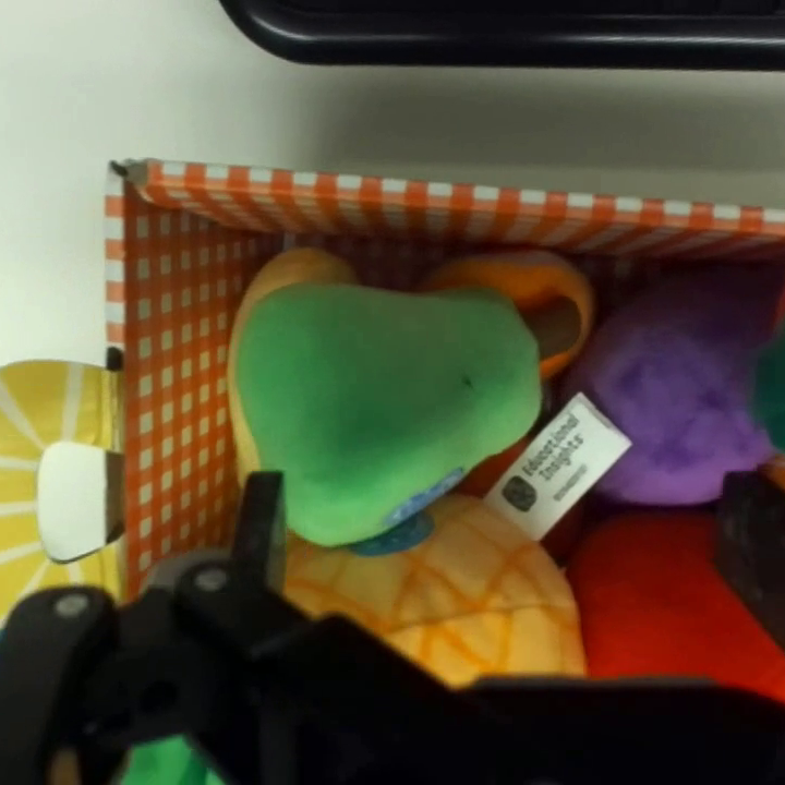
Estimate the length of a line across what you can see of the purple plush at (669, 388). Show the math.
Real size ~ 6.8 cm
Endpoints: (660, 505), (679, 274)
Apparent size = sqrt((679 - 660)**2 + (505 - 274)**2) = 232 px
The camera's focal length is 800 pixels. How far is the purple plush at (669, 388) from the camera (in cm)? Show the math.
Depth = focal length * real size / apparent size = 800 * 6.8 / 232 = 23.4 cm
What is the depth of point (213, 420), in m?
0.264
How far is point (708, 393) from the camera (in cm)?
21.7
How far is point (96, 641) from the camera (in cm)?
10.3
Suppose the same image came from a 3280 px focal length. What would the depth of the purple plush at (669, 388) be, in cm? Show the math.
Depth = focal length * real size / apparent size = 3280 * 6.8 / 232 = 96.1 cm
